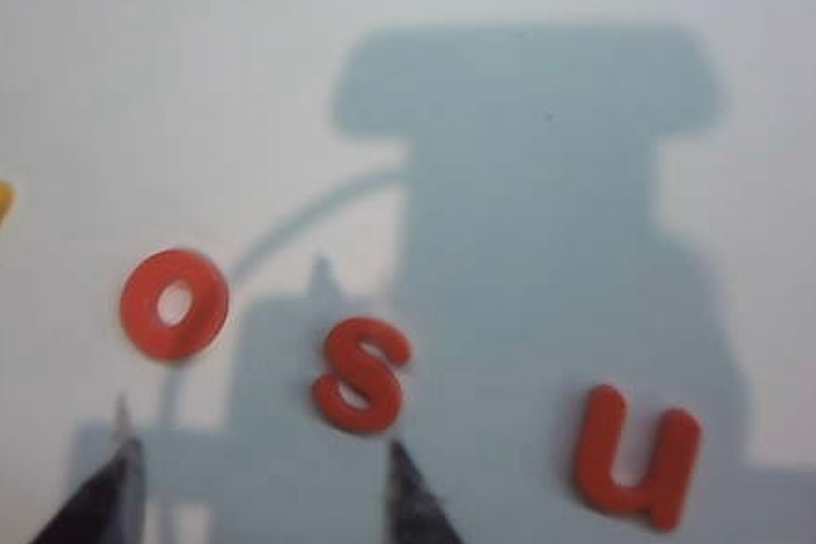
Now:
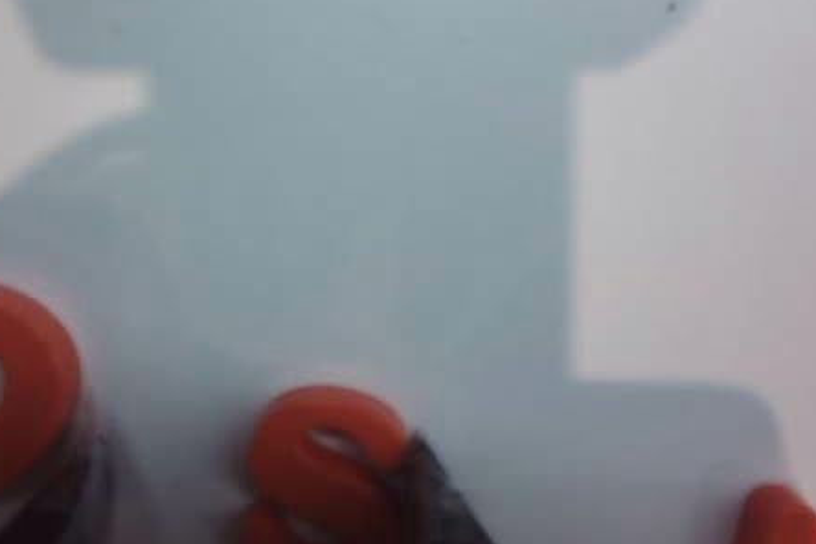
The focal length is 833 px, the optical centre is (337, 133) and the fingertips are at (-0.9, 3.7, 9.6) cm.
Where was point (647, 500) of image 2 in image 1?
[536, 388]
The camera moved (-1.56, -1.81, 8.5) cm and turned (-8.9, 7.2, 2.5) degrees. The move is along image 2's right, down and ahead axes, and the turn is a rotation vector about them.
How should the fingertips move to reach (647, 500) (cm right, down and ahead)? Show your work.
Same point in image 1: (536, 388)
Lens distortion: small
Without the rotation = (536, 388) rotated by (8.9, -7.2, -2.5) degrees = (431, 242)
Shift in y = 242 − 500 = -258 px
Pixels from centre = 242 − 133 = 109 px
Depth = (focal length × move down − pixels from centre × move ahead) / shift = (833 × (-1.81) − 109 × 8.5) / (-258) = (-1507.73 − 926.5) / (-258) = -2434.23 / (-258) = 9.4 cm
Right of the camera = (x − centre x) × depth / focal length = (647 − 337) × 9.4 / 833 = 3.5 cm
Down from the camera = (y − centre y) × depth / focal length = (500 − 133) × 9.4 / 833 = 4.1 cm
From the fingertips = (right, down, depth) − fingertips = (3.5, 4.1, 9.4) − (-0.9, 3.7, 9.6) = (4.4, 0.4, -0.2) cm
Between the fingers? maybe
